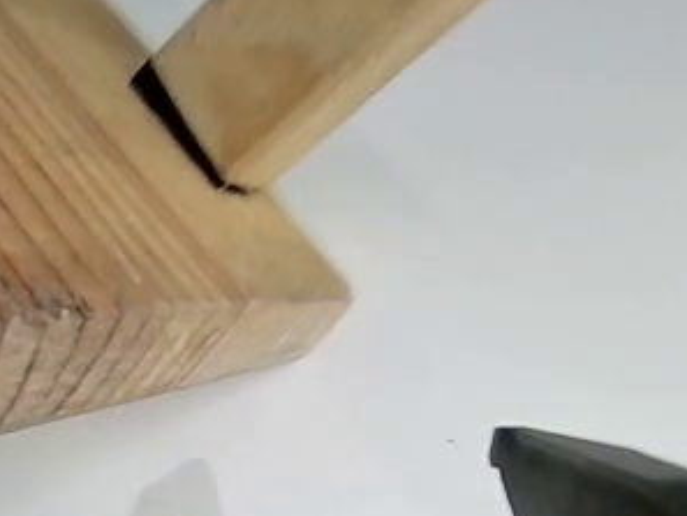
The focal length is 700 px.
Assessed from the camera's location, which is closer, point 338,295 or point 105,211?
point 105,211

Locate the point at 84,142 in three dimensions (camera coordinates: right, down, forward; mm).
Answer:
(-51, -23, 141)

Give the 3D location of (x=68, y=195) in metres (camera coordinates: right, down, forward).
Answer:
(-0.048, -0.011, 0.122)

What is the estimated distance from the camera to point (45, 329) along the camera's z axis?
0.095 meters

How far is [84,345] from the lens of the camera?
0.349ft

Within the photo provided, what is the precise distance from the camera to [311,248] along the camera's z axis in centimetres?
18.6

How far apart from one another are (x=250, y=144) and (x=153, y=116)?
0.027m

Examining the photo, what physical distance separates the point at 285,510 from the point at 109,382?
58mm

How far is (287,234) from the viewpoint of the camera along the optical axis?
182 millimetres

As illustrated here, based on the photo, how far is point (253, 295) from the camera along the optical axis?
146 millimetres

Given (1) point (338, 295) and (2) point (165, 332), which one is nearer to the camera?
(2) point (165, 332)

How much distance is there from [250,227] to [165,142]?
0.092 feet

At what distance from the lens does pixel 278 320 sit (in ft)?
0.531

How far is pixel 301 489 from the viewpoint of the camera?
0.164m

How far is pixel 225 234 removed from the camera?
0.157 meters

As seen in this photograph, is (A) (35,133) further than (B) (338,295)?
No

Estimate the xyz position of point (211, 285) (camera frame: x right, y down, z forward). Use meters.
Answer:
(-0.026, 0.005, 0.136)

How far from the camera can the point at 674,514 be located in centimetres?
6.7

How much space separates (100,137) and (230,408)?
6.9cm

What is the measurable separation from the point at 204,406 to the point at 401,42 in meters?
0.090
